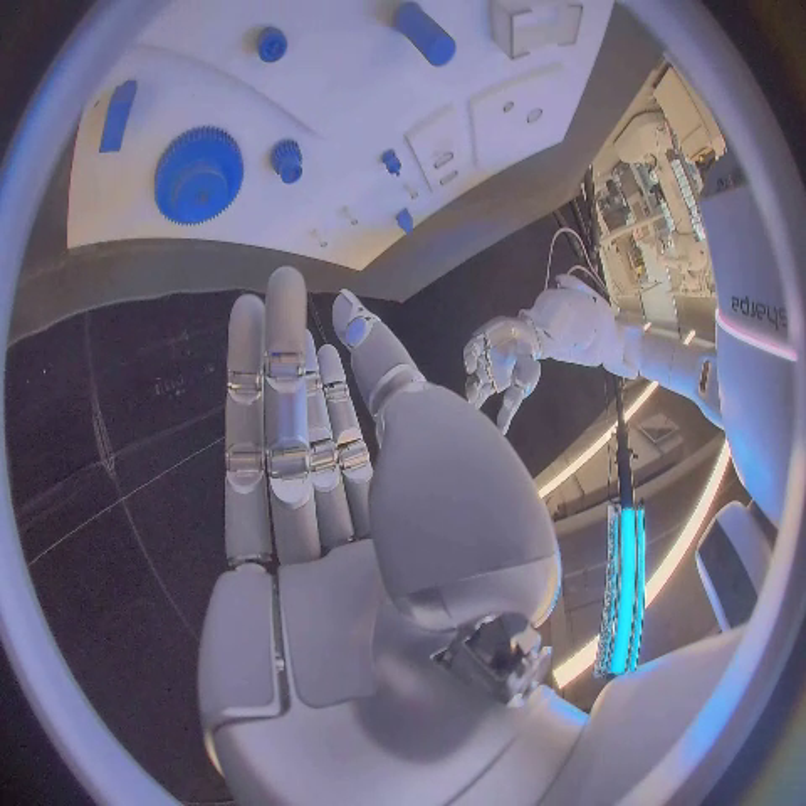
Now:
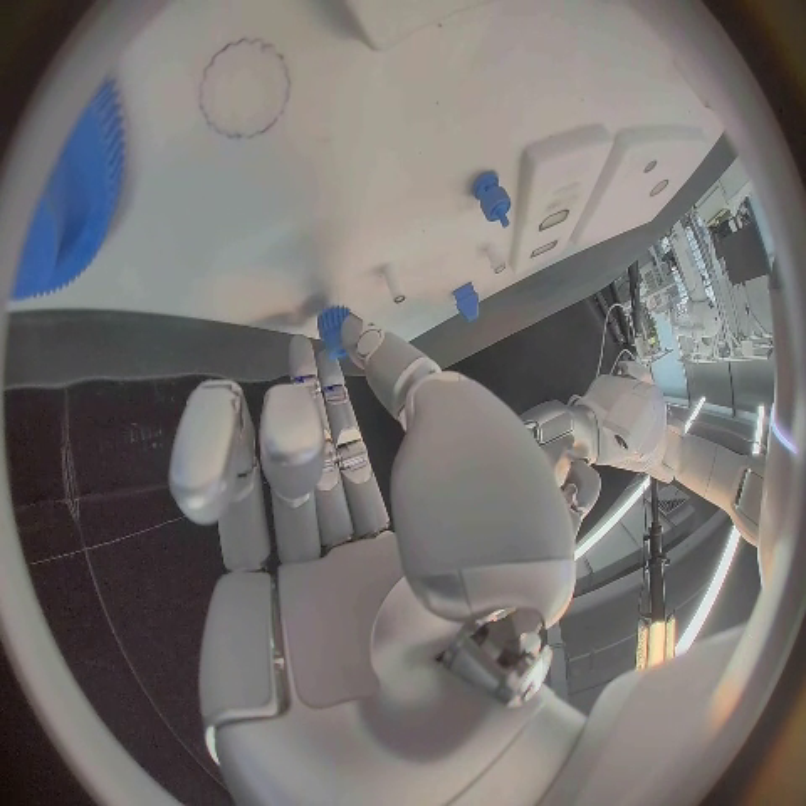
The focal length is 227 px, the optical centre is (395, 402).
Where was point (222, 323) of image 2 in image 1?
[257, 248]
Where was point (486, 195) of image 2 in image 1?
[385, 162]
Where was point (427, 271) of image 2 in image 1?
[369, 205]
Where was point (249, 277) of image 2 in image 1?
[274, 221]
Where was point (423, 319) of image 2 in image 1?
[380, 238]
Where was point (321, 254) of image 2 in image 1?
[309, 206]
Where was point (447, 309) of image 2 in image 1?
[396, 229]
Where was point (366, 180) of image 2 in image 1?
[326, 171]
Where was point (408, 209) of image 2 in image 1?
[348, 177]
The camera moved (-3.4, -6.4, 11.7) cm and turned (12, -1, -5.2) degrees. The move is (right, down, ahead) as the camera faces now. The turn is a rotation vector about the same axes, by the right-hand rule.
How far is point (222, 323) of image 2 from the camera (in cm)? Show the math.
Same point in image 1: (257, 248)
Lens distortion: too large to triangulate
Depth: about 10.4 cm
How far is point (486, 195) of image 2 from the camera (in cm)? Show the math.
Same point in image 1: (385, 162)
Lens distortion: too large to triangulate
Depth: about 8.5 cm
